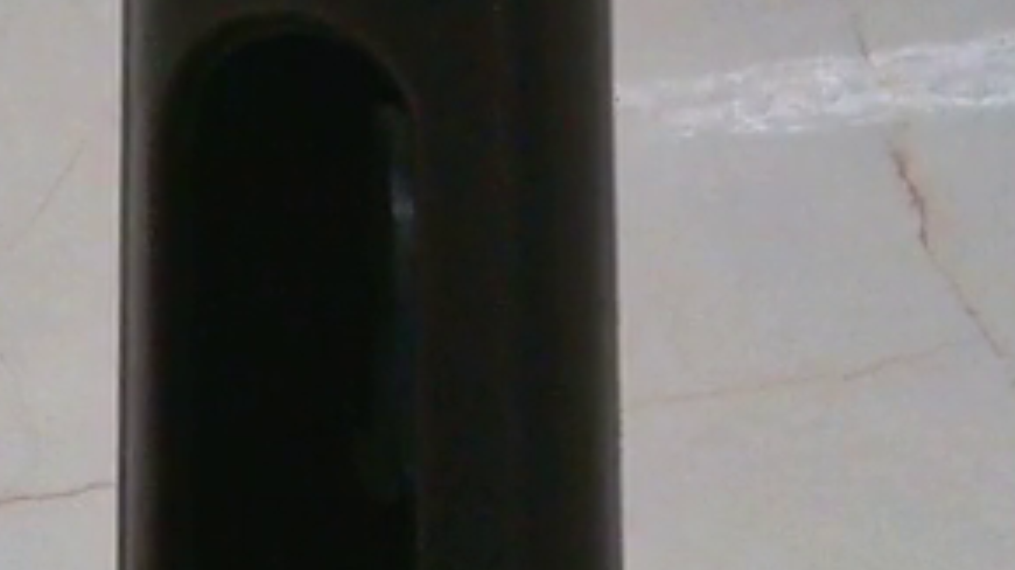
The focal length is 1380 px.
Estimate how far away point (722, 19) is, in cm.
16.2
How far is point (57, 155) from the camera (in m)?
0.21
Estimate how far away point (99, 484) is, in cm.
24.0
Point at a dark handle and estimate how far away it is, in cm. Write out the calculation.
Pixel: (348, 71)
Opposite edges: (127, 211), (610, 211)
Apparent size = 610 - 127 = 483 px
True size ≈ 2.0 cm
Distance from the camera = focal length × true size / apparent size = 1380 × 2.0 / 483 = 5.7 cm
